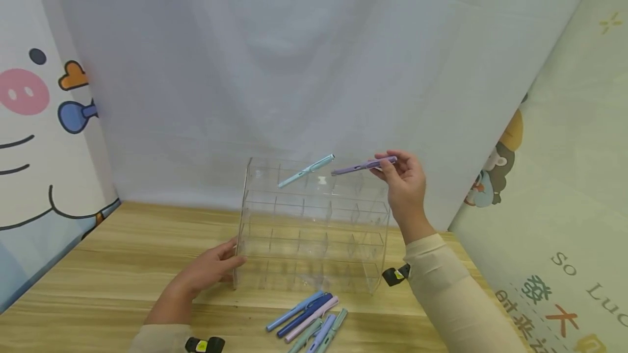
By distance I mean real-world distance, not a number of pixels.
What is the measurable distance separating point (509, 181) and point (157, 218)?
0.950 meters

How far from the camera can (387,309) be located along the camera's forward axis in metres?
0.535

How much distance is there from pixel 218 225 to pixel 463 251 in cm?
68.8

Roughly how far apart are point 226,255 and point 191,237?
19.4cm

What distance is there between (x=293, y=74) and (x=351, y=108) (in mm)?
167

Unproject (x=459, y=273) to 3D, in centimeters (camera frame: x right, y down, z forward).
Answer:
(20.4, 15.3, 36.1)

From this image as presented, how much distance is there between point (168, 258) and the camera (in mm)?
592

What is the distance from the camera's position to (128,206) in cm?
69.9

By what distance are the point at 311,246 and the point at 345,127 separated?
1.164 feet

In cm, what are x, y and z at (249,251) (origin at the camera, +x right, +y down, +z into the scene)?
(-17.2, 20.7, 62.8)

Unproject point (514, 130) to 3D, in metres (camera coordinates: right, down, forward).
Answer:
(0.496, -0.133, 0.634)

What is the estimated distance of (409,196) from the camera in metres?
0.409

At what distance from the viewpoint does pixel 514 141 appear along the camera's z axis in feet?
2.092

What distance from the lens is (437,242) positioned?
15.51 inches

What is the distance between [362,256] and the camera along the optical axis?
0.656m

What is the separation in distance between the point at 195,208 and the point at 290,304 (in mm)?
390

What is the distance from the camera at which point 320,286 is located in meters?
0.563

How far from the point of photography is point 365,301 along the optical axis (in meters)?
0.547
